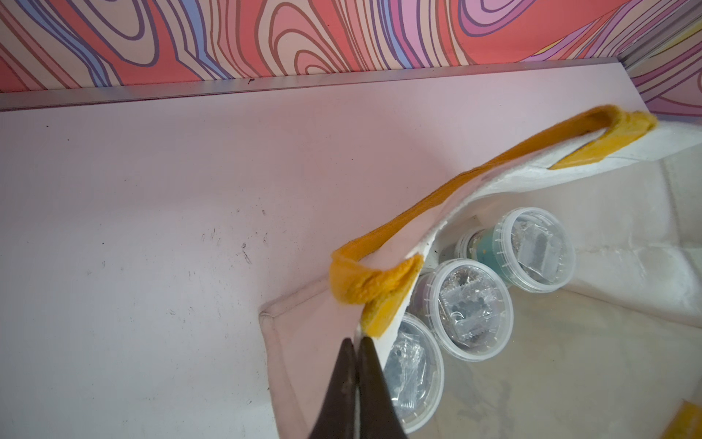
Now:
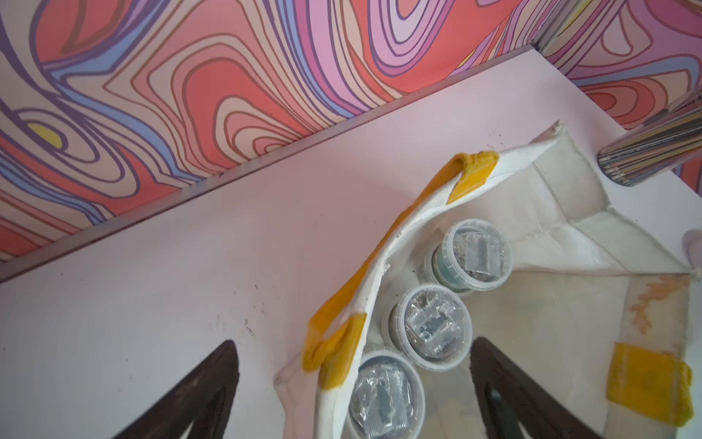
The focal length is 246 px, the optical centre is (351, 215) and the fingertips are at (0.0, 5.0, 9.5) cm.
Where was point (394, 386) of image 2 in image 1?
[409, 360]
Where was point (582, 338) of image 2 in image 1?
[635, 382]
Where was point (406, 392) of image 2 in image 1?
[421, 371]
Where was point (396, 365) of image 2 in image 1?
[418, 338]
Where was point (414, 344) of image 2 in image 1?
[442, 322]
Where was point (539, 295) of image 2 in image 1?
[581, 321]
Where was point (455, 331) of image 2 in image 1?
[490, 324]
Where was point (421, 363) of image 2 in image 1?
[445, 344]
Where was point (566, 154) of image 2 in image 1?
out of view
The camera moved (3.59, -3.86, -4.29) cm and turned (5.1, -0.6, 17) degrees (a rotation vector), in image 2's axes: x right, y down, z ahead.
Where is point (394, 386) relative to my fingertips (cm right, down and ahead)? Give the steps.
Same point in image 1: (409, 360)
Lens distortion: small
Corrected for the turn = (409, 360) rotated by (-5.1, 0.6, -17) degrees = (461, 366)
Shift in x = 461 − 394 = 67 px
Pixels from centre = 461 − 351 = 110 px
Depth = (focal length × move right − pixels from centre × move ahead) / shift = (246 × 3.59 − 110 × (-4.29)) / 67 = (883.14 − (-471.9)) / 67 = 1355.04 / 67 = 20.2 cm
Right of the camera ≈ 3.5 cm
Down from the camera ≈ 13.1 cm
Offset = (right, down, depth) − fingertips = (3.5, 13.1, 20.2) − (0.0, 5.0, 9.5) = (3.5, 8.1, 10.7) cm
Between the fingers? no
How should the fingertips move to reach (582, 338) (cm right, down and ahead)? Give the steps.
Same point in image 1: (635, 382)
Lens distortion: small
Corrected for the turn = (635, 382) rotated by (-5.1, 0.6, -17) degrees = (698, 319)
Shift in x = 698 − 582 = 116 px
Pixels from centre = 698 − 351 = 347 px
Depth = (focal length × move right − pixels from centre × move ahead) / shift = (246 × 3.59 − 347 × (-4.29)) / 116 = (883.14 − (-1488.63)) / 116 = 2371.77 / 116 = 20.4 cm
Right of the camera ≈ 19.3 cm
Down from the camera ≈ 9.6 cm
Offset = (right, down, depth) − fingertips = (19.3, 9.6, 20.4) − (0.0, 5.0, 9.5) = (19.3, 4.6, 10.9) cm
Between the fingers? no
